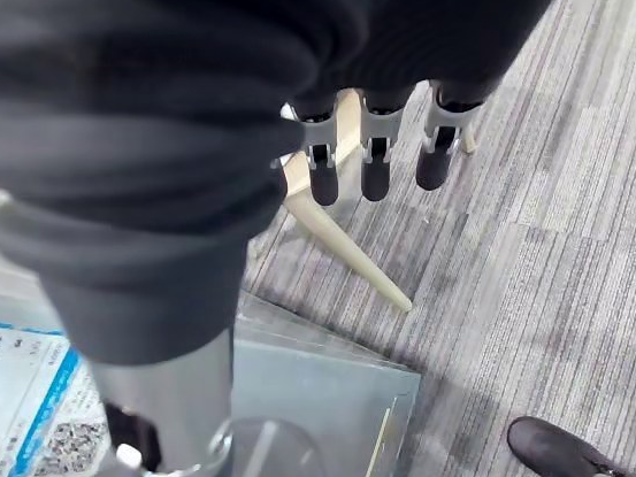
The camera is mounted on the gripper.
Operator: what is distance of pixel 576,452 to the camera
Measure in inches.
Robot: Around 18.4 in.
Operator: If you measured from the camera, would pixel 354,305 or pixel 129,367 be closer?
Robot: Pixel 129,367.
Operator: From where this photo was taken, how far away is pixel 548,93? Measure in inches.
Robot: Around 27.9 in.
